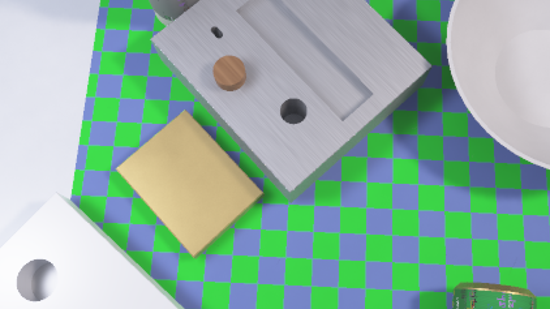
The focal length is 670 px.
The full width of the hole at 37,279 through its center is 2.8cm.
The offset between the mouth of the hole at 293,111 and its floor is 3.7cm.
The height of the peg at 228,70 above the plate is 1.2cm.
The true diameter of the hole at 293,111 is 1.9cm.
